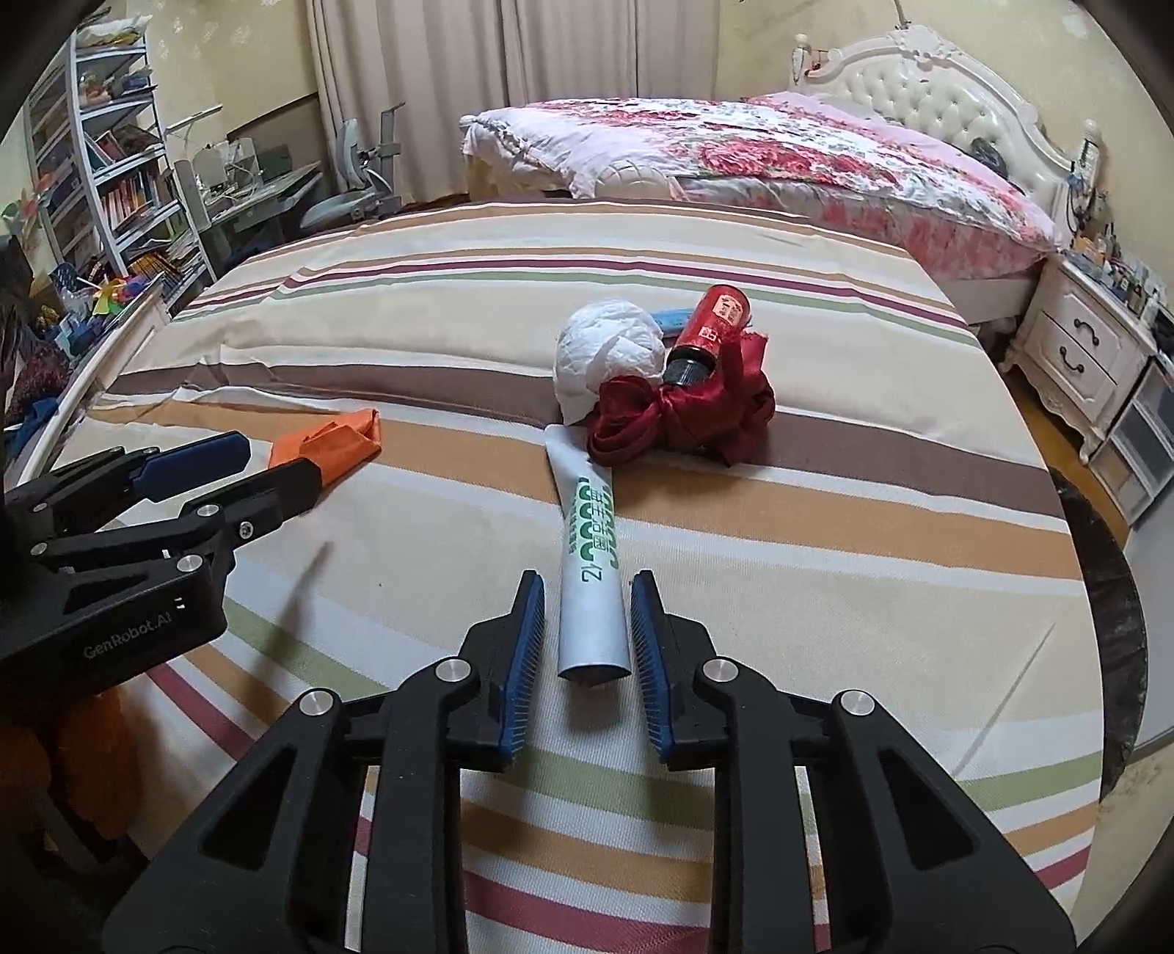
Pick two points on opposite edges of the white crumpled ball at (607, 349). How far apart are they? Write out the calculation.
Real size ≈ 4.2 cm
Opposite edges: (552, 378), (658, 324)
Apparent size = √((658 − 552)² + (378 − 324)²) = 119 px
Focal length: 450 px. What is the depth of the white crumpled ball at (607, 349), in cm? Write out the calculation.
Distance from the camera = focal length × real size ÷ apparent size = 450 × 4.2 ÷ 119 = 15.9 cm
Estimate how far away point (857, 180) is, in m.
0.55
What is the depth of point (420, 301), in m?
0.25
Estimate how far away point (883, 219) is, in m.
0.59
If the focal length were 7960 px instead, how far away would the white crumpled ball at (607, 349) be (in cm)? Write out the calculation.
Distance from the camera = focal length × real size ÷ apparent size = 7960 × 4.2 ÷ 119 = 280.9 cm
